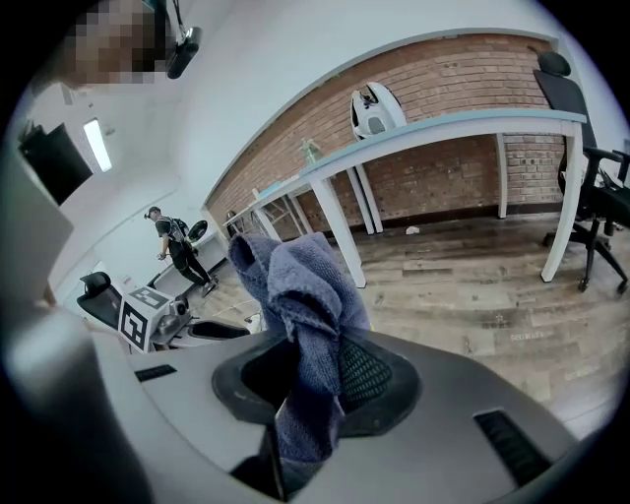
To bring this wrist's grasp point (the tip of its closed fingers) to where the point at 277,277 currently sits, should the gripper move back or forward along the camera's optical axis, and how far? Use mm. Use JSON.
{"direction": "back", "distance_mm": 22}

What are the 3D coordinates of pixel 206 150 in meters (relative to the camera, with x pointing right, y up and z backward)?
(-1.736, 1.590, -1.705)

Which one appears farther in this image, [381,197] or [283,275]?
[381,197]

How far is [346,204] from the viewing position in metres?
1.45

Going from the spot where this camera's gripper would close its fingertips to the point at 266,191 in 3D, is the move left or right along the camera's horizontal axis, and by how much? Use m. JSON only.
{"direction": "left", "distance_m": 0.467}

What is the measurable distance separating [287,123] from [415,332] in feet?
6.18

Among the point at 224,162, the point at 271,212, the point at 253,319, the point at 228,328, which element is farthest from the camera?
the point at 224,162

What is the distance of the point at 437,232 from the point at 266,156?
6.264 feet

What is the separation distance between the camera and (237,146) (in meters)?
1.45

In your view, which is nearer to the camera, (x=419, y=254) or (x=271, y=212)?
(x=419, y=254)

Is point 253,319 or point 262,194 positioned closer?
point 253,319

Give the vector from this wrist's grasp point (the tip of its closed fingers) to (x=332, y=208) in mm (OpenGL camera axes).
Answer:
(73, 267, -589)

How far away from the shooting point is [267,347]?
0.226 feet

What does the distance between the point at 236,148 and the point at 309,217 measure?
4.181 feet

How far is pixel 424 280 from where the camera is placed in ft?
2.42

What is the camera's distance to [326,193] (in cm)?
65.5

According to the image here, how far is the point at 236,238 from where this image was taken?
0.10 metres

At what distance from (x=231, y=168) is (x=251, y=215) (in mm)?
816

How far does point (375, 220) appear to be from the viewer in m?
1.34

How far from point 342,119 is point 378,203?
797 mm

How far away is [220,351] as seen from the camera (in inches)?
2.30

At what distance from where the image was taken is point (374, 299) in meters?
0.80

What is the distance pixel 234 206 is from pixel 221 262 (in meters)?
1.69

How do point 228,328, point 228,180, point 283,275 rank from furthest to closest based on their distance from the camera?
point 228,180, point 228,328, point 283,275

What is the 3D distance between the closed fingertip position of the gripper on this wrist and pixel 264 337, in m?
0.04

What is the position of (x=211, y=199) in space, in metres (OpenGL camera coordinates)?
(-2.288, 1.140, -2.674)

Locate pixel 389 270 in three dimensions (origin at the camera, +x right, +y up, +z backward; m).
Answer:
(0.472, -0.117, -0.934)
